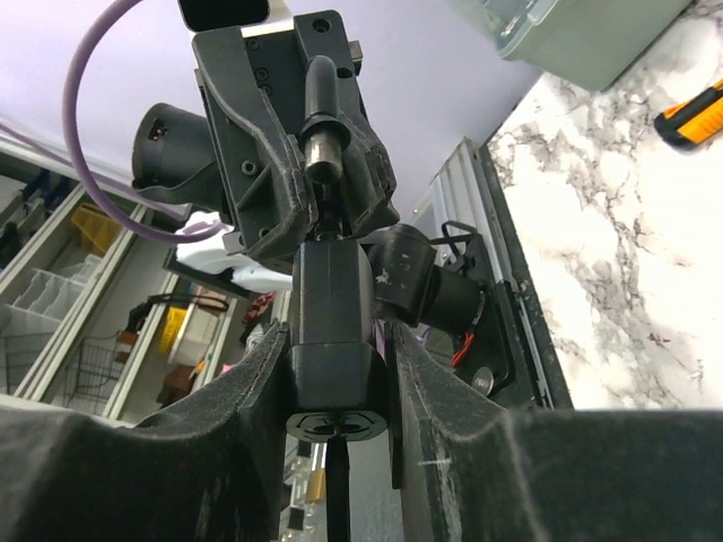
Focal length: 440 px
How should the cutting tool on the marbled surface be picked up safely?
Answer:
By its handle, with the blade retracted
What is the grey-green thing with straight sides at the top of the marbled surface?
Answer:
A plastic container
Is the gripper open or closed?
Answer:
It looks closed on a dark object
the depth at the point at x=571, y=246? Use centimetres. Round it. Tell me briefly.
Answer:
Around 38 centimetres.
